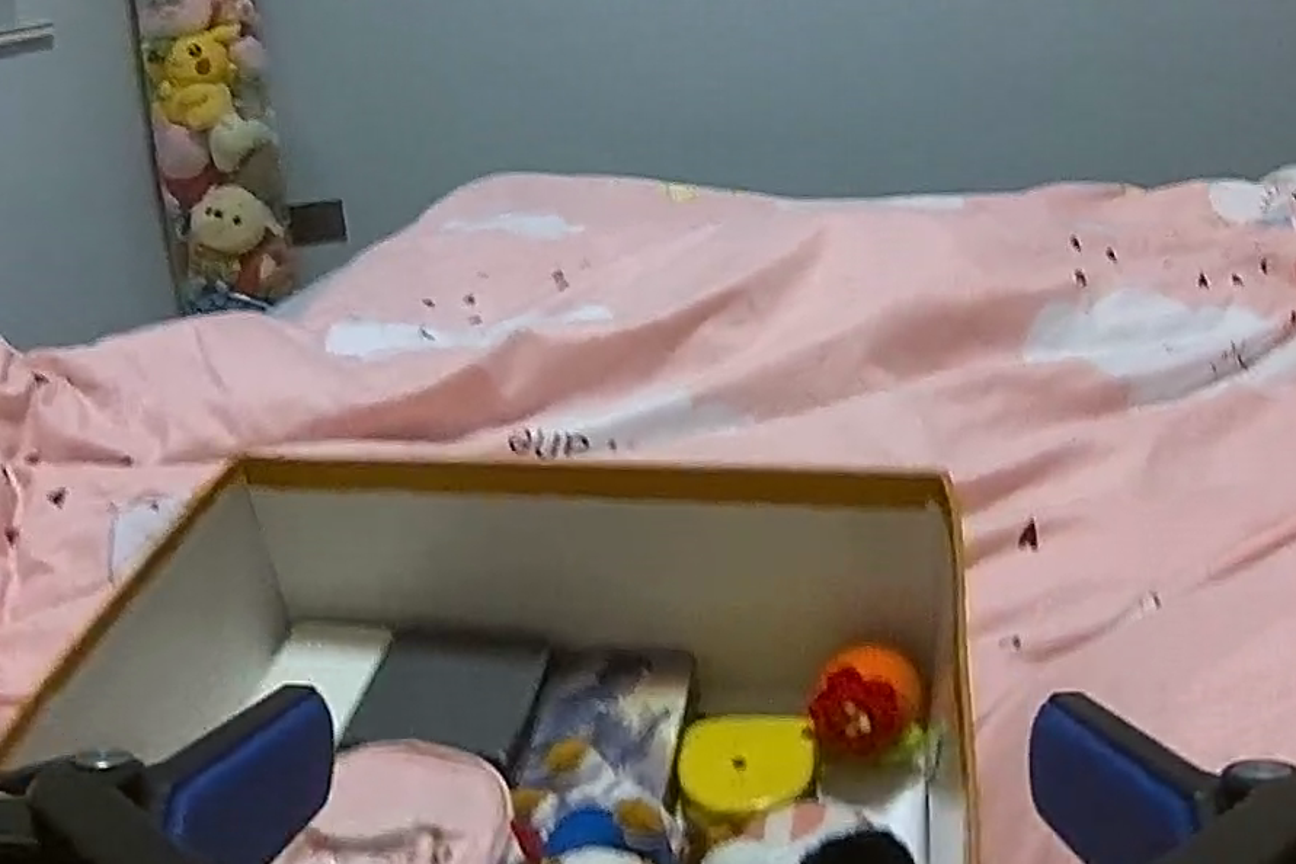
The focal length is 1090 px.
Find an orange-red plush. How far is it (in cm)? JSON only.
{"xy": [864, 697], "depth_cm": 39.1}
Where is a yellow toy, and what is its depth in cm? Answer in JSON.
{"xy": [739, 768], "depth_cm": 39.8}
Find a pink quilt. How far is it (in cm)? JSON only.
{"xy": [1286, 477], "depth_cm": 55.3}
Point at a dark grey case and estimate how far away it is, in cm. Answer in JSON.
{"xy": [451, 697], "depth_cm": 42.1}
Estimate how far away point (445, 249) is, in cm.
107.7
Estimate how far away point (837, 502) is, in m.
0.402
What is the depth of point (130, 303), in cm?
203.5
